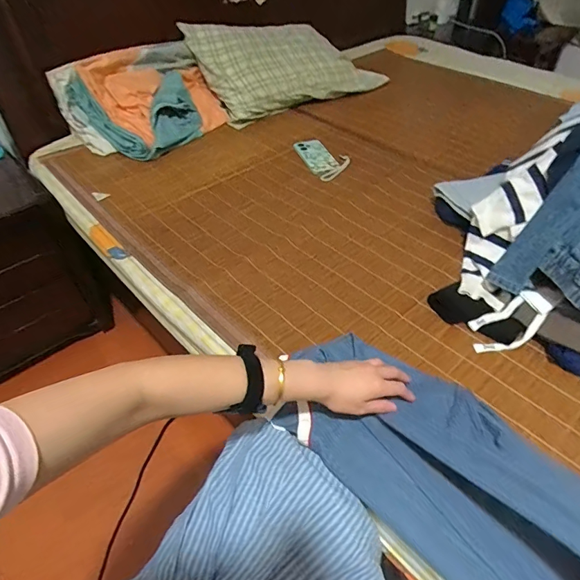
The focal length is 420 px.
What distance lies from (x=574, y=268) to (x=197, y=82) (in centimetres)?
111.7

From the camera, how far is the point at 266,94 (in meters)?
1.252

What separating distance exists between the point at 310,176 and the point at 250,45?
53.4 cm

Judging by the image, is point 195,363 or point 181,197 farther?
point 181,197

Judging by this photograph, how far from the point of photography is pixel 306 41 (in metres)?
1.323

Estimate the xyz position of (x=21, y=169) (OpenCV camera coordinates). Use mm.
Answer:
(-670, -299, 1041)

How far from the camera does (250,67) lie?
1232 millimetres

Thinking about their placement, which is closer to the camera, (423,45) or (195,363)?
(195,363)

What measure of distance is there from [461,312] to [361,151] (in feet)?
1.919

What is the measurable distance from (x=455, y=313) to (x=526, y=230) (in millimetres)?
180

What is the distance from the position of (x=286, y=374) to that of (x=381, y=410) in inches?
6.08

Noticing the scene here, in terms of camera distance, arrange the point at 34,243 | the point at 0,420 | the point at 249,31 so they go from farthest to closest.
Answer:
the point at 249,31, the point at 34,243, the point at 0,420

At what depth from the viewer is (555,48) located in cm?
220.1

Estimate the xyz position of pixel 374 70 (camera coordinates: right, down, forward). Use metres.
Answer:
(0.305, -0.795, 1.517)

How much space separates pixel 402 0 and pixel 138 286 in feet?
5.956

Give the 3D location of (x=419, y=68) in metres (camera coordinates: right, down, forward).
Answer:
(0.456, -0.784, 1.478)

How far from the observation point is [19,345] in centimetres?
107.1

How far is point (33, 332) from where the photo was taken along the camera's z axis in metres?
1.080

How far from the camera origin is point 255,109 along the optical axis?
4.062 ft

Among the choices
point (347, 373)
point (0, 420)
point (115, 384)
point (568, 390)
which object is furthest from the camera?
point (568, 390)

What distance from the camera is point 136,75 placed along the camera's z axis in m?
1.099

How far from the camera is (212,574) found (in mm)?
485

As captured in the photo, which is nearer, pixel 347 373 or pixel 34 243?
pixel 347 373
